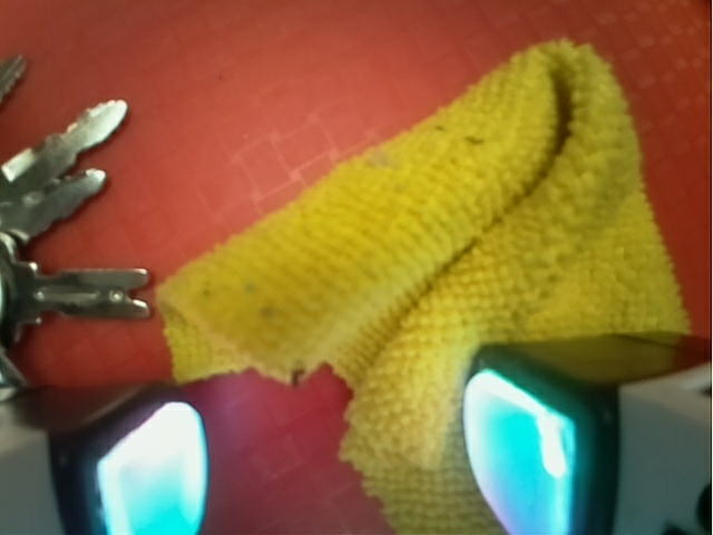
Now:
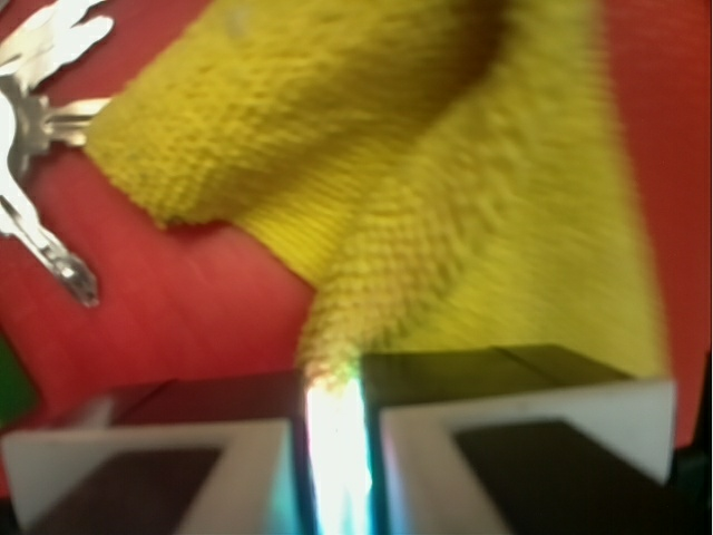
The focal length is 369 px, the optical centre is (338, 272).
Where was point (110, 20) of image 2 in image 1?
[102, 173]
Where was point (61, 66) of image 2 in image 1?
[54, 222]
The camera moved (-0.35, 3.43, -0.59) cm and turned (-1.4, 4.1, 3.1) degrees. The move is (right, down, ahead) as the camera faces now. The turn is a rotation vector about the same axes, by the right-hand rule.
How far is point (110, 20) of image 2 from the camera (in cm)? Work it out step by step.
In image 1: (102, 173)
Lens distortion: too large to triangulate
Depth by eye ≈ 7.0 cm
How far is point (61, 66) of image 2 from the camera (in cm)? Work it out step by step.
In image 1: (54, 222)
Lens distortion: too large to triangulate
Depth by eye ≈ 6.9 cm
